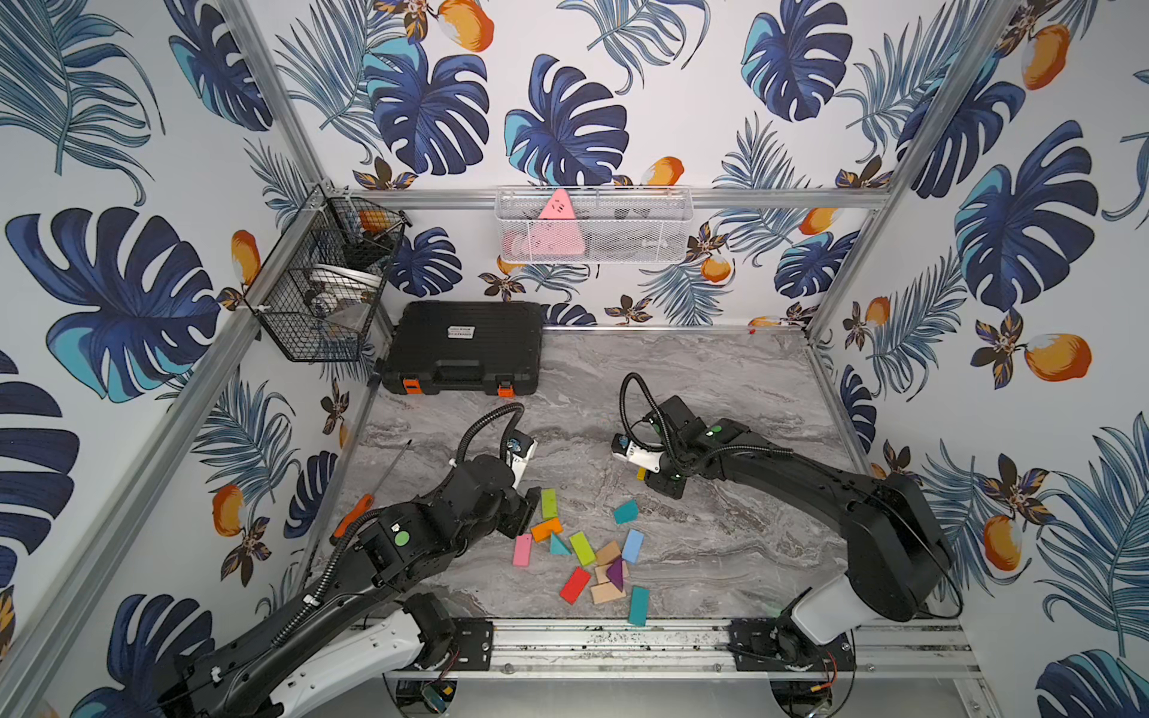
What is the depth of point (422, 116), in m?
0.84
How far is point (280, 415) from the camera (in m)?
0.83
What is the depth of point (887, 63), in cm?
77.5
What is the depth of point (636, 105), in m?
0.82
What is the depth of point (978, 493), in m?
0.74
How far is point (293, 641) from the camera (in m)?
0.43
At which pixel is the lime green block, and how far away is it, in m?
(580, 541), 0.871 m
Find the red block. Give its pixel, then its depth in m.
(571, 590), 0.825 m
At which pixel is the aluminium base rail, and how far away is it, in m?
(560, 648), 0.774 m
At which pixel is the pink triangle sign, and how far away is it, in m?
(556, 231), 0.923 m
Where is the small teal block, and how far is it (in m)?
(558, 547), 0.845 m
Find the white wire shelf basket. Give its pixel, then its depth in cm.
(539, 224), 93.3 cm
